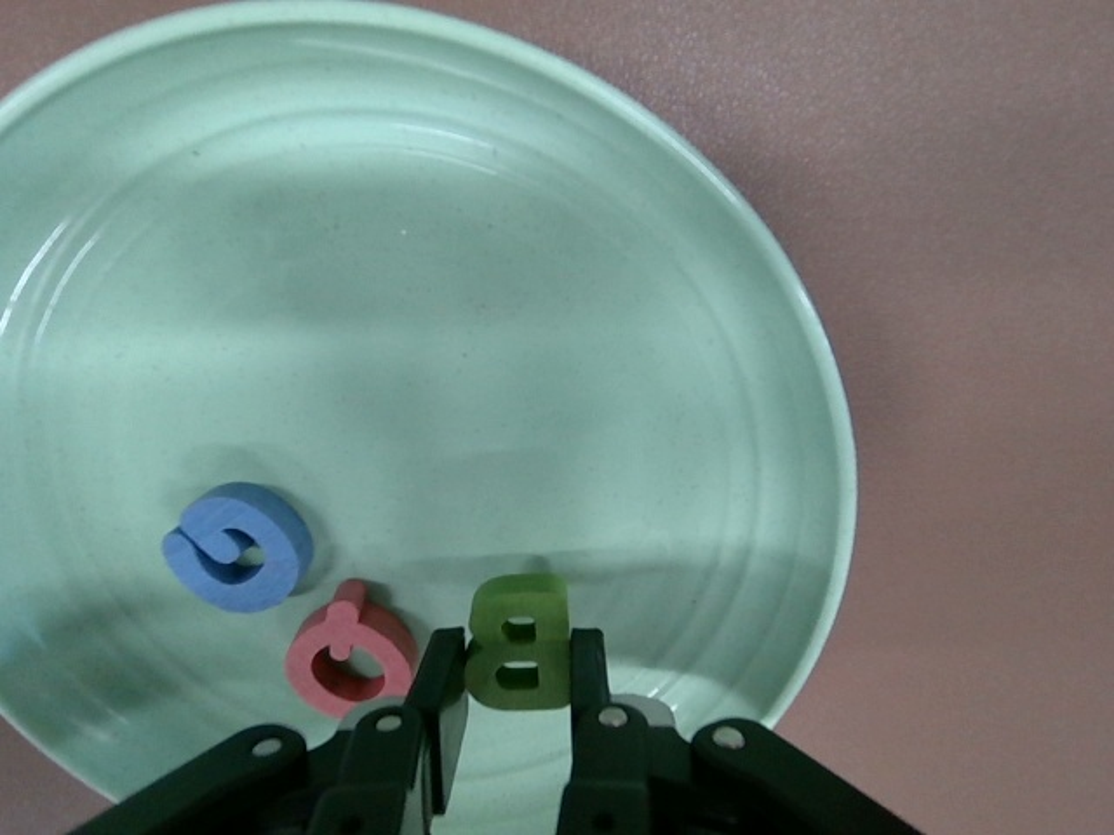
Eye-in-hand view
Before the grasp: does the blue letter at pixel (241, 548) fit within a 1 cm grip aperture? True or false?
false
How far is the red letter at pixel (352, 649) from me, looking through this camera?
17.5 cm
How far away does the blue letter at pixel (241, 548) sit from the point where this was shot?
15.8 cm
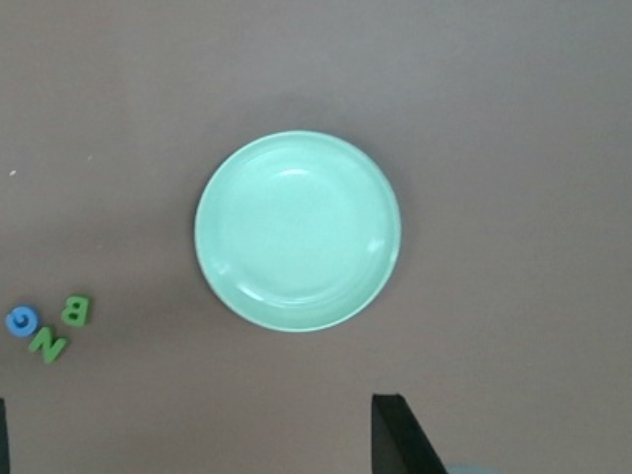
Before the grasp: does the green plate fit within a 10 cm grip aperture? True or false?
false
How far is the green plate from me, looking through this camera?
62.1 cm
